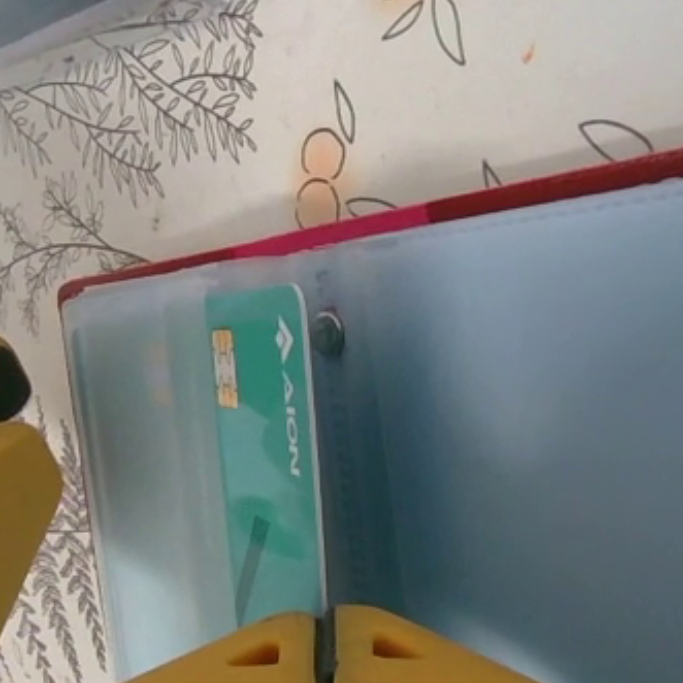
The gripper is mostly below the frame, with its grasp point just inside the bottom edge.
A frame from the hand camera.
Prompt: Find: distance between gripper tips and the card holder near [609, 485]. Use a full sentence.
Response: From the fingertips, the distance to the card holder near [609, 485] comes to 37 mm.

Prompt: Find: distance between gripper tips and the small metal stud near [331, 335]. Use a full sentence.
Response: From the fingertips, the distance to the small metal stud near [331, 335] comes to 41 mm.

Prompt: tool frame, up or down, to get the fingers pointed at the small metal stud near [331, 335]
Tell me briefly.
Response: You'd move up.

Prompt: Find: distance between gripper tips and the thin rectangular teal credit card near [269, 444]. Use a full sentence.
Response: From the fingertips, the distance to the thin rectangular teal credit card near [269, 444] comes to 26 mm.

